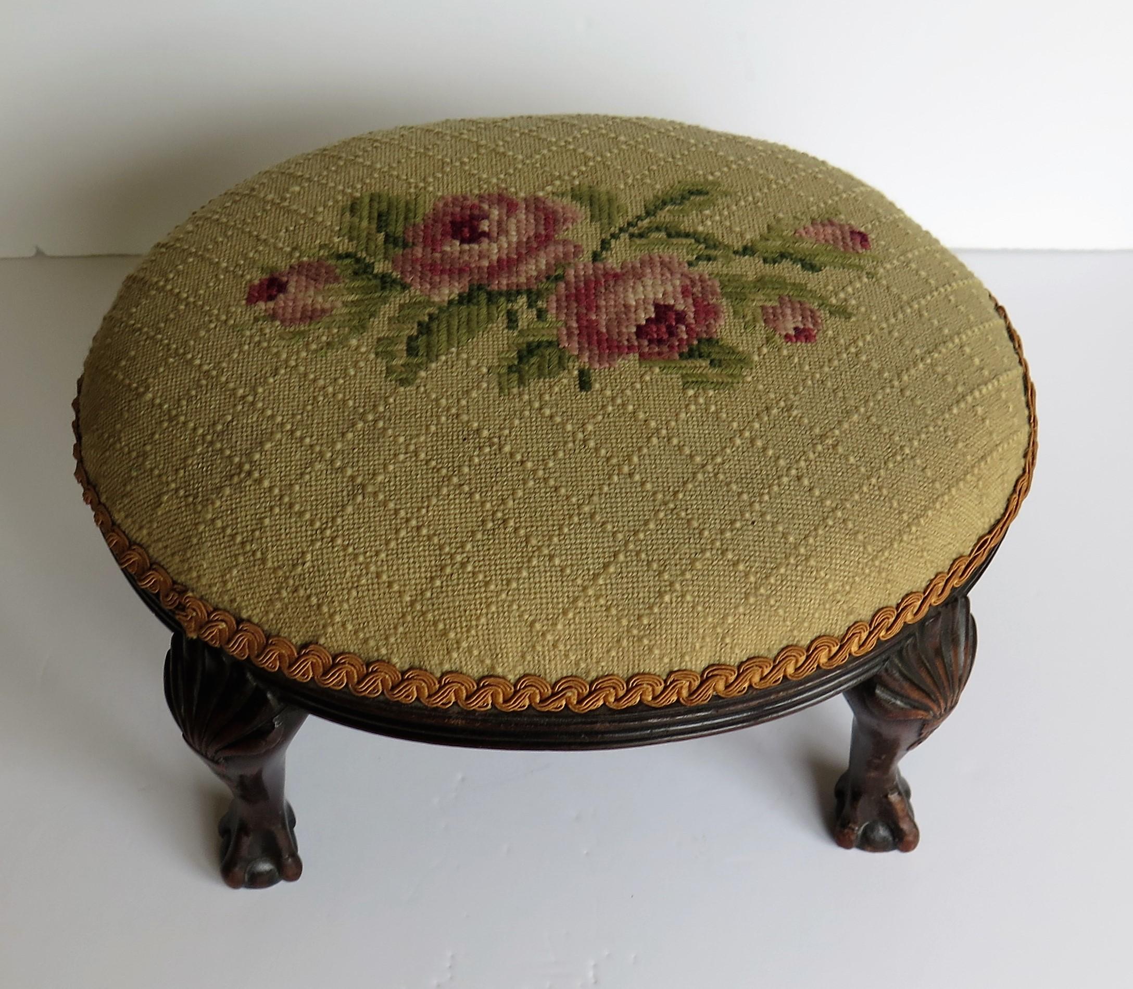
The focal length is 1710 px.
A grasp on the carved wooden leg seen at (238, 755) requires a jaw opening of about 4.3 cm.
The physical length of the upholstered cushion comes to roughly 35.4 cm.
The z-distance from the camera to the upholstered cushion is 63.1 cm.
